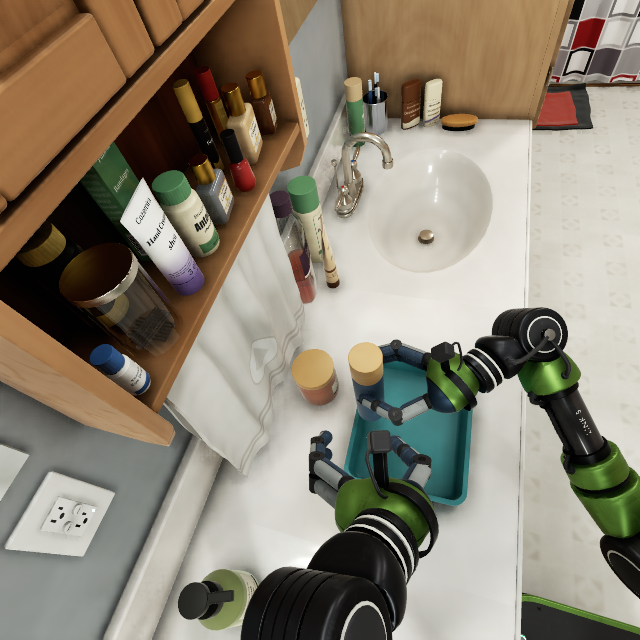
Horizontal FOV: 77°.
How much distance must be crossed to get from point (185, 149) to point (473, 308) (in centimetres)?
63.9

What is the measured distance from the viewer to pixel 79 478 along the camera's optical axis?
47.5 cm

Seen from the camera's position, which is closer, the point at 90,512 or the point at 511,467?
the point at 90,512

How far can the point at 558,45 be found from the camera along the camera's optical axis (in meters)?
1.056

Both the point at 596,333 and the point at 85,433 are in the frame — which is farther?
the point at 596,333

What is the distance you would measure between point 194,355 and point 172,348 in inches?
3.64

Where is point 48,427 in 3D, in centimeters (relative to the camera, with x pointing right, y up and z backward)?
(-28.6, -11.3, -42.5)

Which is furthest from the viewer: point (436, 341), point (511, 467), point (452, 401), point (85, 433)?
point (436, 341)

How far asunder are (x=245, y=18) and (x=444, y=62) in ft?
2.789

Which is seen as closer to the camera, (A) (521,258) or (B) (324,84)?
(A) (521,258)

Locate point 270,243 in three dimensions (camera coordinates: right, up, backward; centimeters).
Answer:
(-8.1, 12.6, -66.4)

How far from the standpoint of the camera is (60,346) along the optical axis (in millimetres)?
265

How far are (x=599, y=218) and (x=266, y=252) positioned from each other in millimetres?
2101

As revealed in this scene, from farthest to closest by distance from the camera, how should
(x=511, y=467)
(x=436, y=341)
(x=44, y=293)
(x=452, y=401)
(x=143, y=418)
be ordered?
(x=436, y=341)
(x=511, y=467)
(x=452, y=401)
(x=44, y=293)
(x=143, y=418)

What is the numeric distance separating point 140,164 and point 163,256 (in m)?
0.175

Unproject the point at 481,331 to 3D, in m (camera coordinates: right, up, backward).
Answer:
(0.334, -0.024, -0.837)

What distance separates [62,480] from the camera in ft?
1.460

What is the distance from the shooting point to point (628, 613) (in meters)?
1.220

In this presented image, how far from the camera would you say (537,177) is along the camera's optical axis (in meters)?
2.279

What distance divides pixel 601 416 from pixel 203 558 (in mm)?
1527

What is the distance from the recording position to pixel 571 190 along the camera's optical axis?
7.172 ft

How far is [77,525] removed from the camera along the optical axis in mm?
471

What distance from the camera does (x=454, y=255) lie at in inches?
42.83
